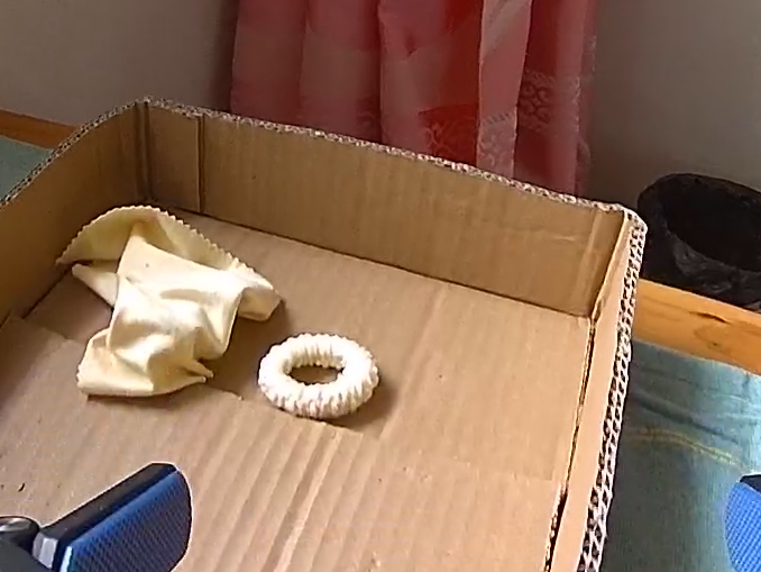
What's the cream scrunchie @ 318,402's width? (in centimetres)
5 cm
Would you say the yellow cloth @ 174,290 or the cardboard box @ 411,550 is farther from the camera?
the yellow cloth
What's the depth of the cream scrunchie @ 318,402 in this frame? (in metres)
0.32 m
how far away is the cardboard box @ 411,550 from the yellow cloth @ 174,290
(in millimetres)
140 mm
